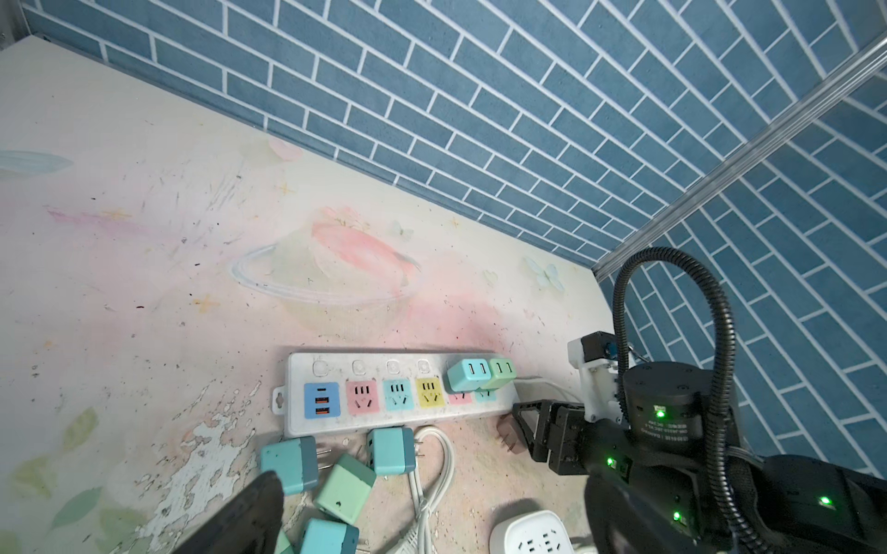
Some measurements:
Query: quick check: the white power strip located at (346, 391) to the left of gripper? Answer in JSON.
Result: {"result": true}
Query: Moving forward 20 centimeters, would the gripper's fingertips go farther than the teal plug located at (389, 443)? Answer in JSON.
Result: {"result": true}
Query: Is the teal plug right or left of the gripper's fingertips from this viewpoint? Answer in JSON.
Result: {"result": "left"}
